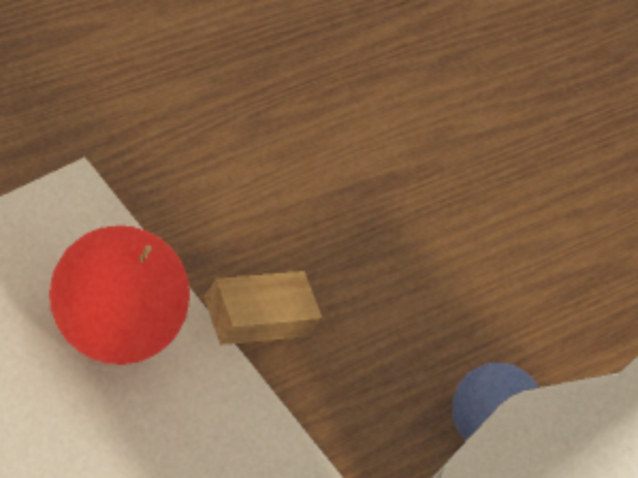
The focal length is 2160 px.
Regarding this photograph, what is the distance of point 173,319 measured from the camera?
92.7 cm

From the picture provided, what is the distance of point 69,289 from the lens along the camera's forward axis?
0.92 m

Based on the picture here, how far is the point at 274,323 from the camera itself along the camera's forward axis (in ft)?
3.23

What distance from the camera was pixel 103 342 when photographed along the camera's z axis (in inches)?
36.17

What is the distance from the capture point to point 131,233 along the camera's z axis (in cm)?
93.1

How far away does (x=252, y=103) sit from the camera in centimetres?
107.6
